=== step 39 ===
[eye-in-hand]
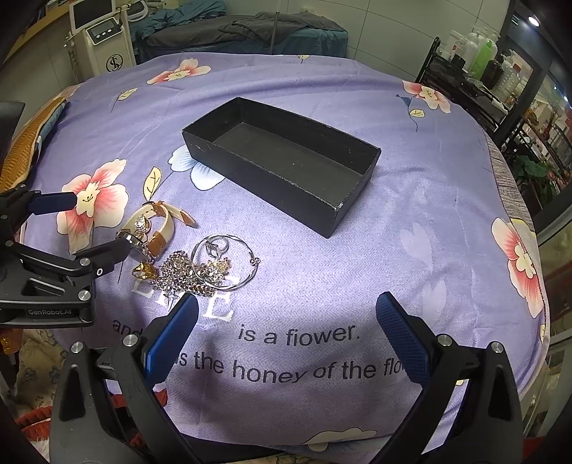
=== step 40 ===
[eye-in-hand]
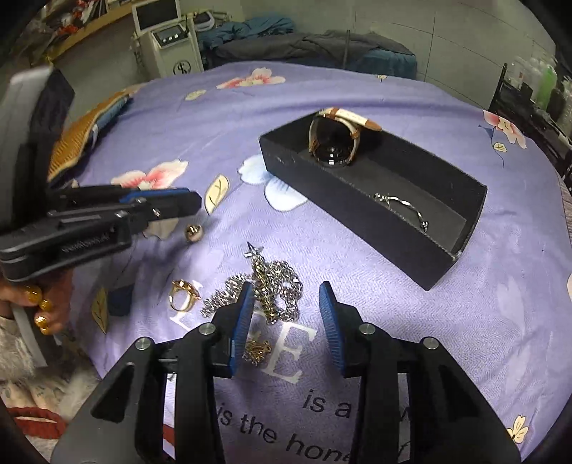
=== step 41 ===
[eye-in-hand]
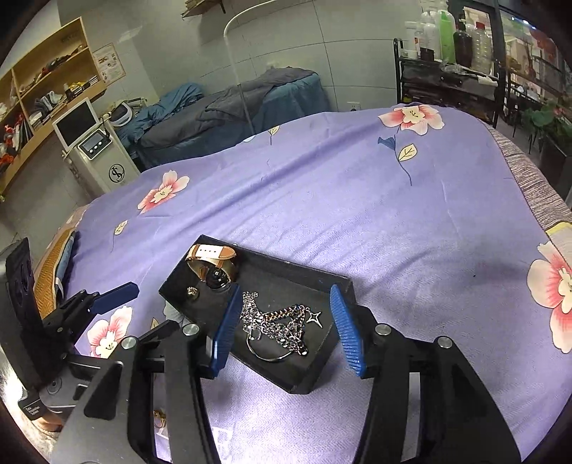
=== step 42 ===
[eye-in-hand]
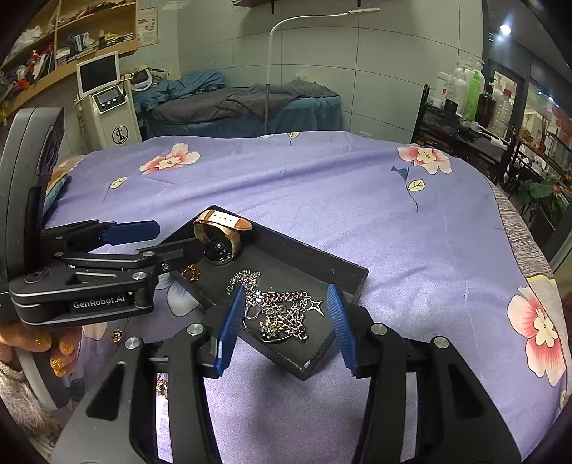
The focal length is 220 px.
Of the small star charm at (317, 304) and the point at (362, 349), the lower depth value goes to the point at (362, 349).
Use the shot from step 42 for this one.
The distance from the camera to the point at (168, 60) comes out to 1799 millimetres.
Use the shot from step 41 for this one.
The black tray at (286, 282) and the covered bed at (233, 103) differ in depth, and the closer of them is the black tray.
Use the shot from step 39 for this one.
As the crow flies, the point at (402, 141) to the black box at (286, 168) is 181 millimetres.
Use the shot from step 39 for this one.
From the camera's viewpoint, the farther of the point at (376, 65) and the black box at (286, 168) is the point at (376, 65).
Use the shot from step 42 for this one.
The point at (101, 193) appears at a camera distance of 368 millimetres.
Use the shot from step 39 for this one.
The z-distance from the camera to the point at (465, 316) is 139 millimetres.
